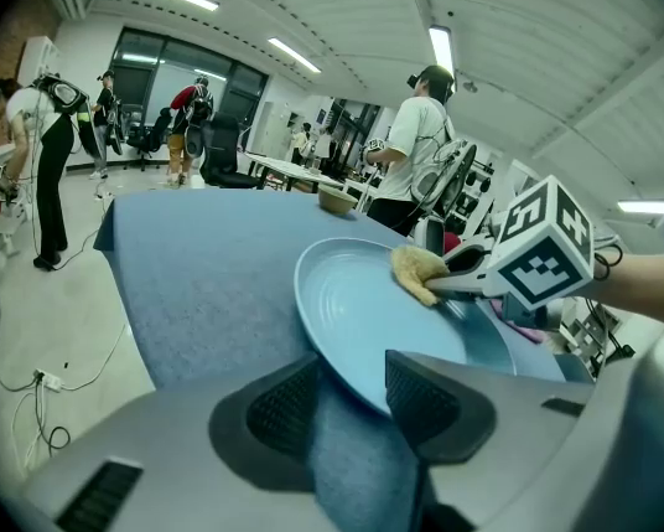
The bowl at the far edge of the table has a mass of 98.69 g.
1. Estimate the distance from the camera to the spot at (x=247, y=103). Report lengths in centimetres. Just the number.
344.7
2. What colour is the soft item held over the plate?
The soft item is tan.
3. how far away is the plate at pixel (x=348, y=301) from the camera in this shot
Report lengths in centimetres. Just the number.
18.4
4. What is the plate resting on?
A table with a blue cloth
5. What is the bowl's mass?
The bowl's mass is 98.69 g.
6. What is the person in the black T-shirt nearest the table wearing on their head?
The person nearest the table is wearing a white T-shirt, not a black one, and has a dark cap on.
